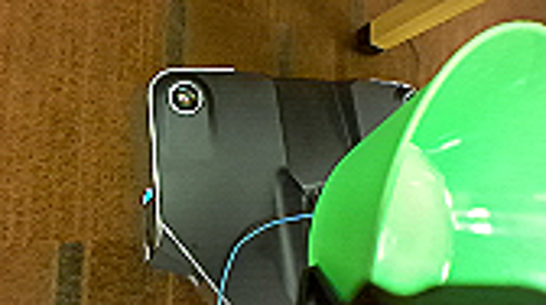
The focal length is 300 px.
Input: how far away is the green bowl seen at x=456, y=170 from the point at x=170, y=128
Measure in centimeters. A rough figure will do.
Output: roughly 40 centimeters
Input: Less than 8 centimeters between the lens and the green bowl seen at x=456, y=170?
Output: no
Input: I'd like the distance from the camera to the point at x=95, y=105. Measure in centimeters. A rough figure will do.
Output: roughly 69 centimeters
